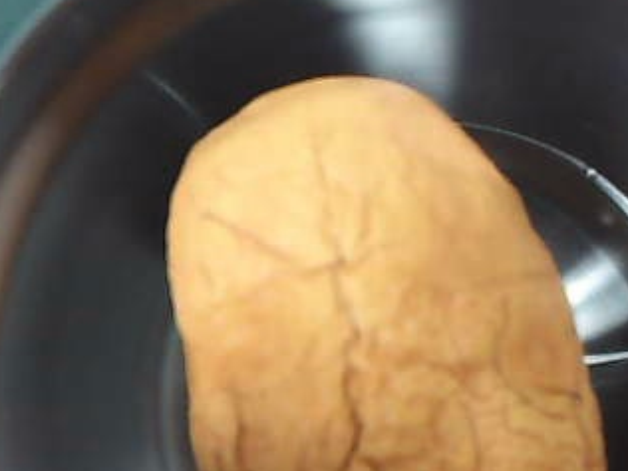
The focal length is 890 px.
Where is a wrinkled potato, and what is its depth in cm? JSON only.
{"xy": [386, 414], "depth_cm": 9.5}
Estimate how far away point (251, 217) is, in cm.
10.2
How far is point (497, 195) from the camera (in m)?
0.11
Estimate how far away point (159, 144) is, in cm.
15.4
